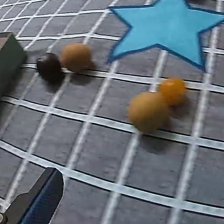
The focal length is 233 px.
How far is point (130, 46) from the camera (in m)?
0.20
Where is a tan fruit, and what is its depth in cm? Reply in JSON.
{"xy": [148, 112], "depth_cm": 14.5}
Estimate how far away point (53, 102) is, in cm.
18.6
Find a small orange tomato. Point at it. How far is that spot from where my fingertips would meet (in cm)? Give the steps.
Where the fingertips would meet: pixel (146, 172), depth ≈ 12.9 cm
Small orange tomato: pixel (173, 90), depth ≈ 15.6 cm
Ahead = object depth − fingertip depth = 15.6 − 12.9 = 2.7 cm
Right of the fingertips ≈ 1.8 cm
Down from the fingertips ≈ -4.8 cm
Distance = √(ahead² + right² + down²) = √(2.7² + 1.8² + (-4.8)²) = 5.8 cm
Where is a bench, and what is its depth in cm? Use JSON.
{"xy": [188, 152], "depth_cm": 14.6}
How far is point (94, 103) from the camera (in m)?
0.18
